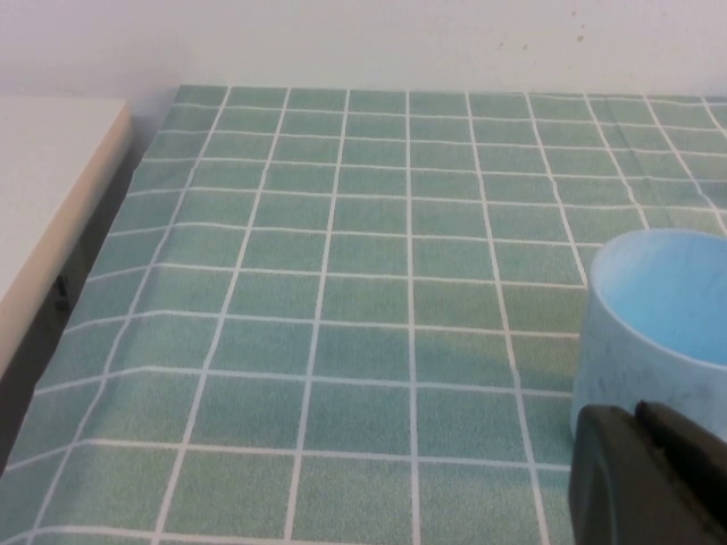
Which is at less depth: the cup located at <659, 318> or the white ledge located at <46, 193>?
cup
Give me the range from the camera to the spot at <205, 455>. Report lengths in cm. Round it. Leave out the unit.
28
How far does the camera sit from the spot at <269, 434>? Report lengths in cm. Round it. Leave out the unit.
29
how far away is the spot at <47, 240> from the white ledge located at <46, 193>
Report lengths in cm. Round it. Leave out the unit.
4
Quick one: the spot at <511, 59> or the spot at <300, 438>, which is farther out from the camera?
spot at <511, 59>
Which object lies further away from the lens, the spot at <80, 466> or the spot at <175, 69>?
spot at <175, 69>
